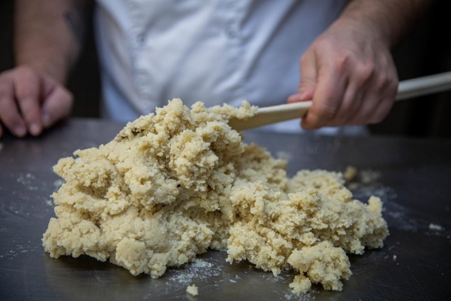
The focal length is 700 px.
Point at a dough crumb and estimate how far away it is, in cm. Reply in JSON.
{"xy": [205, 202], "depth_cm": 73.1}
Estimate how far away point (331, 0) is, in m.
1.057
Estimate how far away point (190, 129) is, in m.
0.733
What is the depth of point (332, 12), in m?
1.076
